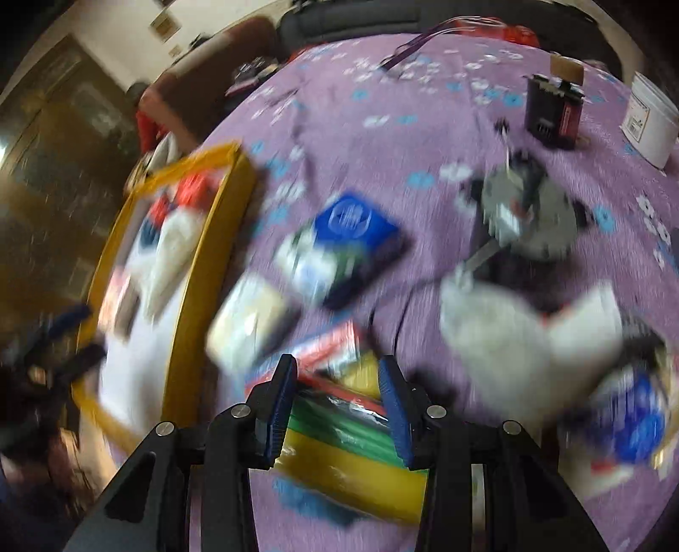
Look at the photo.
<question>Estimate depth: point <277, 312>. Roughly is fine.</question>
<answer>approx. 16 centimeters</answer>
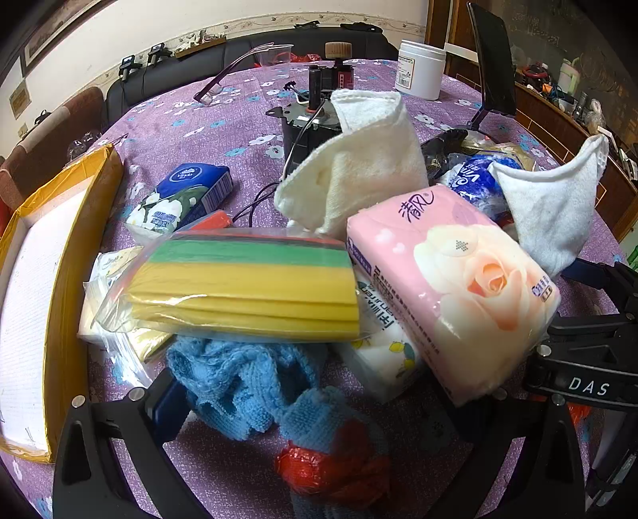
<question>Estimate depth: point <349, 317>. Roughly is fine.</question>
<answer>approx. 7 centimeters</answer>
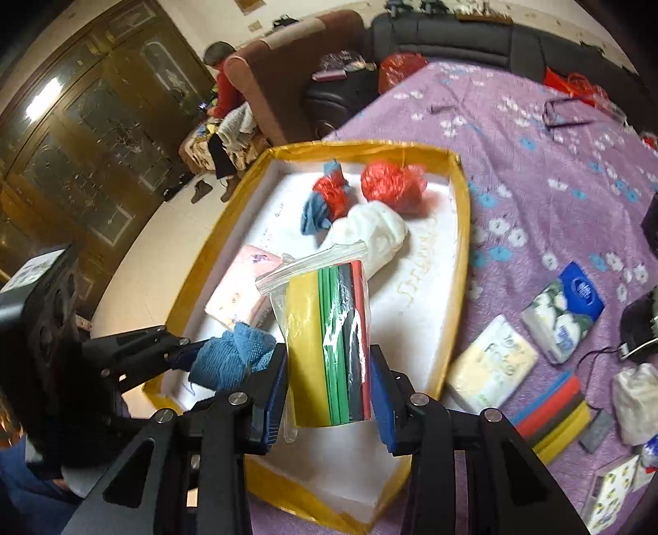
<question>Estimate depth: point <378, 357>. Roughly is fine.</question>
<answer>approx. 11 centimeters</answer>
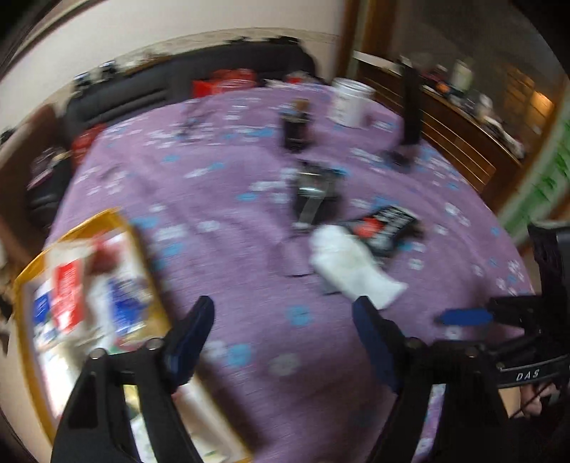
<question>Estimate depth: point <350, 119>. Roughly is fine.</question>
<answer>approx. 44 centimeters</answer>
